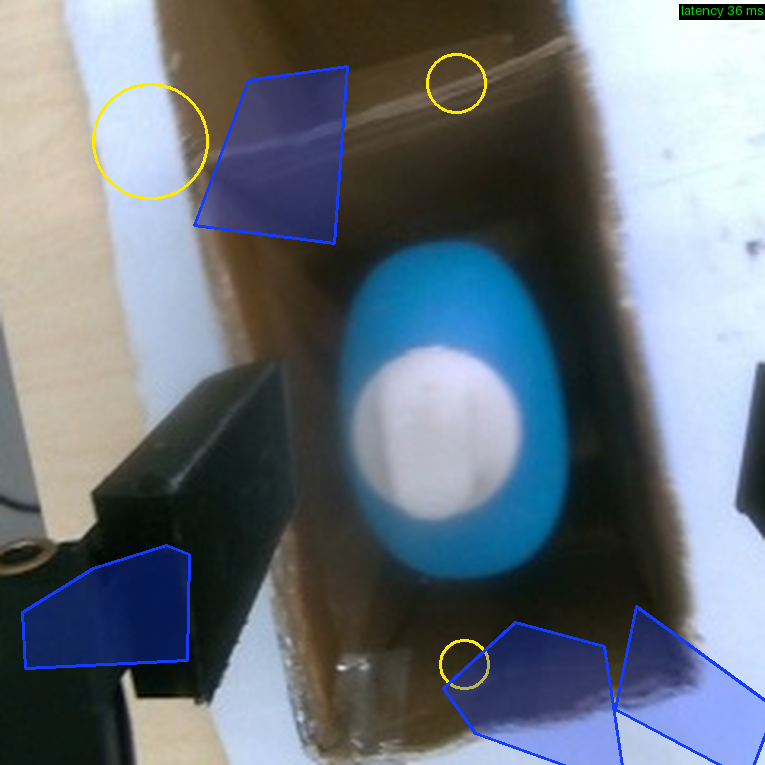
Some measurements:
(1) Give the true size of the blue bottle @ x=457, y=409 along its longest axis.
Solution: 8.0cm
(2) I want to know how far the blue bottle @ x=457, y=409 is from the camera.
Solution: 12.7cm
